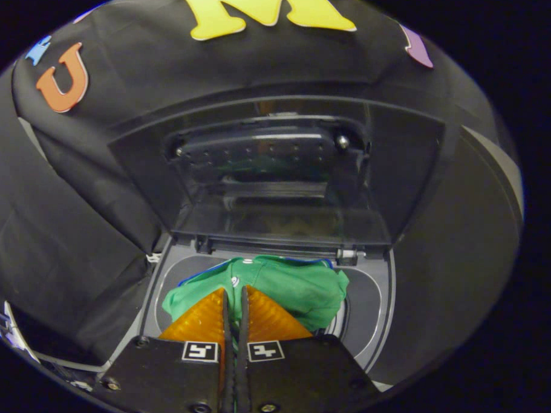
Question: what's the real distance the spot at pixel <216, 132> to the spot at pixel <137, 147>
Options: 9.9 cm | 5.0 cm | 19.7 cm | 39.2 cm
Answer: 9.9 cm

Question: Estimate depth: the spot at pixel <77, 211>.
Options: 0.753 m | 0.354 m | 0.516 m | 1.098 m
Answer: 0.516 m

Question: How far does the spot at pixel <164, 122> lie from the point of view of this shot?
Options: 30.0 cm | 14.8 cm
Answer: 14.8 cm

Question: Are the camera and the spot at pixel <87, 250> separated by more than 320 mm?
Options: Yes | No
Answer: Yes

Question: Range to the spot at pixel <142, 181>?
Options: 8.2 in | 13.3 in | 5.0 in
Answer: 8.2 in

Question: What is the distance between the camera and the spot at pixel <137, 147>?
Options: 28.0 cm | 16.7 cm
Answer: 16.7 cm

